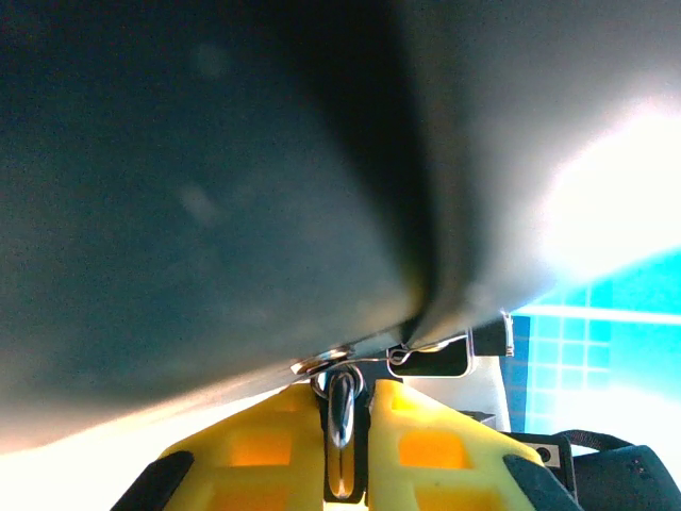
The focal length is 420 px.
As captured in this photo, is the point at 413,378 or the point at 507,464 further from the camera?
the point at 413,378

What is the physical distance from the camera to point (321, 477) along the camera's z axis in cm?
5.8

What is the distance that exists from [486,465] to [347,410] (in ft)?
0.080

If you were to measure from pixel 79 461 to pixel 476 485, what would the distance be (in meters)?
0.137

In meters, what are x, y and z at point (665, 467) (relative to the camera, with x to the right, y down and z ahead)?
(0.164, 0.107, 0.207)

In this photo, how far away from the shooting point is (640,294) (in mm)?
589

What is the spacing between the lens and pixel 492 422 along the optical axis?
0.614ft

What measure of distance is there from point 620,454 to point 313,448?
0.230 m

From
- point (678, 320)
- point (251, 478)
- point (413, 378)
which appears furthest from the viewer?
point (678, 320)

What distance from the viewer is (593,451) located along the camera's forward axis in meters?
0.220

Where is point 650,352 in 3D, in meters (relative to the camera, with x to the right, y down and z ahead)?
(0.442, 0.139, 0.583)

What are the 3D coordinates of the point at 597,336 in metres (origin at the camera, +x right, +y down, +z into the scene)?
(0.374, 0.119, 0.597)

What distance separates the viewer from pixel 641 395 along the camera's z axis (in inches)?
22.95

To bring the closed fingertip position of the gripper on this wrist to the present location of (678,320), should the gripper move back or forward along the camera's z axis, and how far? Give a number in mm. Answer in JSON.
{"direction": "forward", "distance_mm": 486}

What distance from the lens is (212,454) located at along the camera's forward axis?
0.062 m

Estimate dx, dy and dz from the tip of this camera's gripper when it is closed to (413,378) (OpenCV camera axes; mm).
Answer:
(36, 29, 119)

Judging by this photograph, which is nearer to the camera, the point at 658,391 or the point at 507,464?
the point at 507,464

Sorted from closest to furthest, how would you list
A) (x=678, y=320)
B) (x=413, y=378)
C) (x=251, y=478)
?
(x=251, y=478) < (x=413, y=378) < (x=678, y=320)

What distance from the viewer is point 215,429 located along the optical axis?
2.74 inches

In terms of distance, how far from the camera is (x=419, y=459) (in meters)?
0.070

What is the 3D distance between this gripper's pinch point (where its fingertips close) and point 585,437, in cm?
20.4

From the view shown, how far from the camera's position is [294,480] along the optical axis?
0.057 metres

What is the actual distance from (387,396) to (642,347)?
2.181 feet

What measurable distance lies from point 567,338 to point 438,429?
627 millimetres

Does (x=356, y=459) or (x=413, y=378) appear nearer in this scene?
(x=356, y=459)
